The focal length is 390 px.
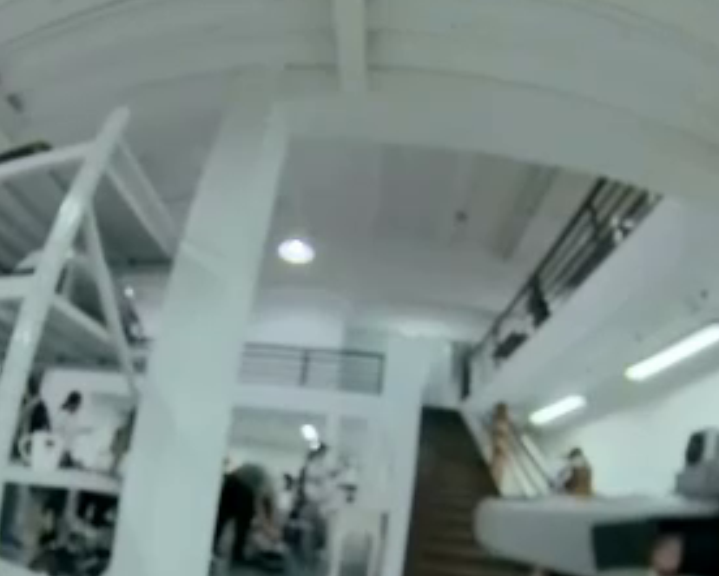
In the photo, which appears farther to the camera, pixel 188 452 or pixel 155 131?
pixel 155 131

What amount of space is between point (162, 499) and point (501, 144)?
1.912 metres

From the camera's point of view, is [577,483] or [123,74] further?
[577,483]

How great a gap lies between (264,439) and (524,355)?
456.6 cm

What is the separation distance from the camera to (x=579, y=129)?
1.767m

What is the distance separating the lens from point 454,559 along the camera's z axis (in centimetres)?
282.4

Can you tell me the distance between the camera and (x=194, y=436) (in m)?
1.004

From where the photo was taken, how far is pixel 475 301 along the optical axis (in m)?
7.083

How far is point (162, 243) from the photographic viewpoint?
1316 mm

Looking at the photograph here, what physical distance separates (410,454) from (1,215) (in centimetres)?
281.8

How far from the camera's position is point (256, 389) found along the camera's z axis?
6.614 m

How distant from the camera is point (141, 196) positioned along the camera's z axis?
3.980 ft

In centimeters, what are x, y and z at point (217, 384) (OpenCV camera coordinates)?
(-44.5, 28.7, 115.6)

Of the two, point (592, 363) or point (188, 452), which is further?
point (592, 363)

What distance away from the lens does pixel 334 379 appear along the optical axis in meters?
6.972

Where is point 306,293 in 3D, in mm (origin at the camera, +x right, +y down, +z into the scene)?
(-1006, 78, 7596)

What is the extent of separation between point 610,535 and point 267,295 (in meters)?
7.643

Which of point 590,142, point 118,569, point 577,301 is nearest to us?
point 118,569

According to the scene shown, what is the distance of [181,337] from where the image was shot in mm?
1131

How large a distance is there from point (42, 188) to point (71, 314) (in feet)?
1.721

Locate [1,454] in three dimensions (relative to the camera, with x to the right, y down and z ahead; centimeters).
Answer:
(-71.0, 27.6, 54.0)

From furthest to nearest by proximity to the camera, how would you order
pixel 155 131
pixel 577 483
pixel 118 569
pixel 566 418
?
pixel 566 418 → pixel 577 483 → pixel 155 131 → pixel 118 569

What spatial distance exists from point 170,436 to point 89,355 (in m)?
0.493
